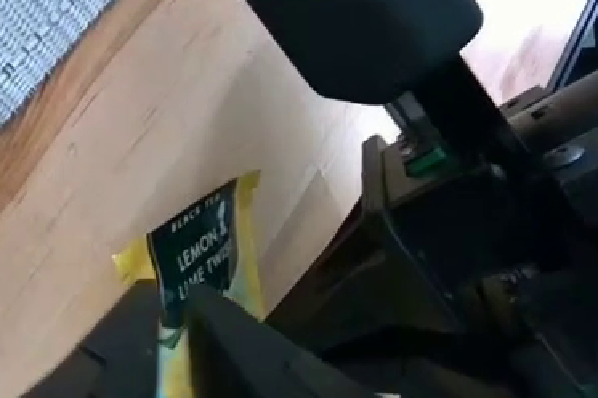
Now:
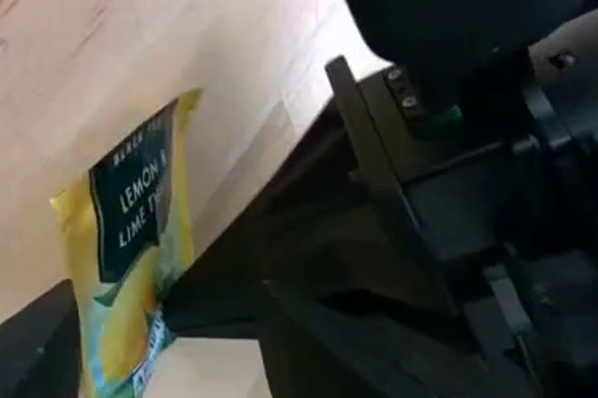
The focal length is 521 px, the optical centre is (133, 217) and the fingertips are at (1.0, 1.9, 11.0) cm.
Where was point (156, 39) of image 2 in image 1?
[201, 129]
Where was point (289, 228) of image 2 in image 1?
[336, 281]
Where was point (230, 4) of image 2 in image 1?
[266, 94]
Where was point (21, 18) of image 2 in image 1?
[88, 124]
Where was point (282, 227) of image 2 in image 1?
[331, 280]
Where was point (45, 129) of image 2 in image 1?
[110, 211]
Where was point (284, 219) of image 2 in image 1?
[333, 273]
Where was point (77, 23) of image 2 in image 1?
[134, 123]
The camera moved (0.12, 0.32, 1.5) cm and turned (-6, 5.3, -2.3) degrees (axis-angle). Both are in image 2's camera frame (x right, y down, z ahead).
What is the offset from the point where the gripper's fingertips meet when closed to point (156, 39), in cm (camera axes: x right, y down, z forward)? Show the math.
Same point in image 1: (201, 129)
Lens distortion: small
With the camera's turn undone = (201, 129) rotated by (6, -5.3, 2.3) degrees = (158, 75)
Parallax in y = 75 - 39 = 36 px
Pixels from centre = 75 - 217 = -142 px
Depth = (focal length · move down - pixels from centre · move ahead) / parallax = (521 · 0.32 - (-142) · 1.5) / 36 = (166.72 - (-213)) / 36 = 379.72 / 36 = 10.5 cm
Right of the camera = (x - centre x) · depth / focal length = (156 - 133) · 10.5 / 521 = 0.5 cm
Down from the camera = (y - centre y) · depth / focal length = (39 - 217) · 10.5 / 521 = -3.6 cm
From the fingertips = (right, down, depth) - fingertips = (0.5, -3.6, 10.5) - (1.0, 1.9, 11.0) = (-0.5, -5.5, -0.5) cm
Between the fingers? no
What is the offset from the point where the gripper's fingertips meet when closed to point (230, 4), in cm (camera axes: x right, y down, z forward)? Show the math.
Same point in image 1: (266, 94)
Lens distortion: small
With the camera's turn undone = (266, 94) rotated by (6, -5.3, 2.3) degrees = (225, 42)
Parallax in y = 42 - 4 = 38 px
Pixels from centre = 42 - 217 = -175 px
Depth = (focal length · move down - pixels from centre · move ahead) / parallax = (521 · 0.32 - (-175) · 1.5) / 38 = (166.72 - (-262.5)) / 38 = 429.22 / 38 = 11.3 cm
Right of the camera = (x - centre x) · depth / focal length = (230 - 133) · 11.3 / 521 = 2.1 cm
Down from the camera = (y - centre y) · depth / focal length = (4 - 217) · 11.3 / 521 = -4.6 cm
From the fingertips = (right, down, depth) - fingertips = (2.1, -4.6, 11.3) - (1.0, 1.9, 11.0) = (1.1, -6.5, 0.3) cm
Between the fingers? no
